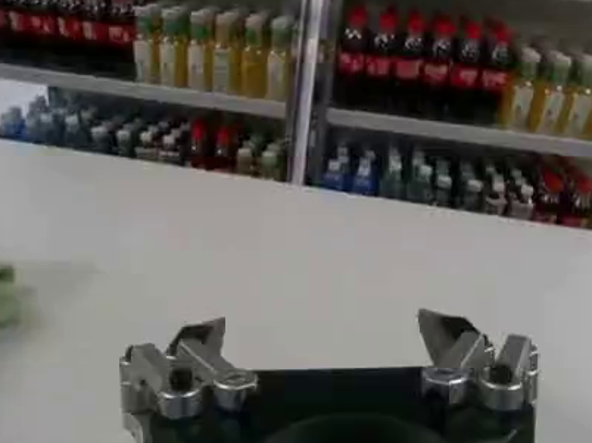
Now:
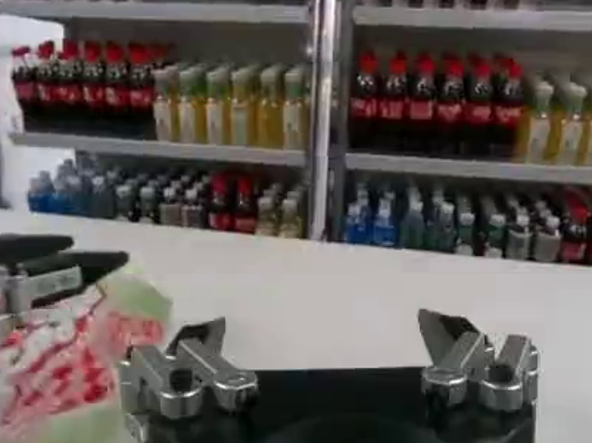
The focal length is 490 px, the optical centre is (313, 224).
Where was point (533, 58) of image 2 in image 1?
[522, 24]
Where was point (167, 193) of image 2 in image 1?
[143, 137]
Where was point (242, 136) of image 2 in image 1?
[223, 82]
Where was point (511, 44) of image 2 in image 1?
[502, 9]
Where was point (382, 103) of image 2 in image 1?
[368, 59]
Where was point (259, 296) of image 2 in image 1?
[235, 237]
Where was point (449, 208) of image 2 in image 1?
[428, 170]
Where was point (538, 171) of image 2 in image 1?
[517, 139]
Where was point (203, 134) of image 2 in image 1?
[184, 78]
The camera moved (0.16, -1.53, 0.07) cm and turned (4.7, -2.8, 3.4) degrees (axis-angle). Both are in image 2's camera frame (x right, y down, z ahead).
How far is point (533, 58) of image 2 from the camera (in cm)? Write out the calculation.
Same point in image 1: (522, 24)
Lens distortion: small
Corrected for the turn = (522, 24) rotated by (-4.7, 2.8, -3.4) degrees = (533, 53)
Shift in y = 53 - 58 = -5 px, too small to triangulate
Depth by eye ≈ 142.7 cm
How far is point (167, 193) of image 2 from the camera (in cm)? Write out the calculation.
Same point in image 1: (143, 137)
Lens distortion: small
Corrected for the turn = (143, 137) rotated by (-4.7, 2.8, -3.4) degrees = (167, 188)
Shift in y = 188 - 193 = -5 px, too small to triangulate
Depth by eye ≈ 141.3 cm
